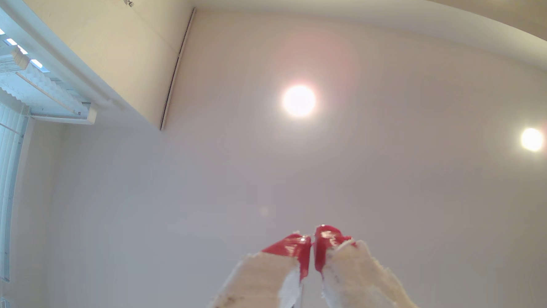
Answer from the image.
**Question:** The spot at (328,145) — depth, in inches? Format: JSON
**Answer:** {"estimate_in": 28.3}

**Question:** The spot at (511,77) and the spot at (523,17): which is further from the camera? Format: JSON
**Answer:** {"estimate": "spot at (511,77)"}

**Question:** Work out how far the spot at (176,148) is from the camera's viewpoint. Report lengths in inches. Format: JSON
**Answer:** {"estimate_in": 29.9}

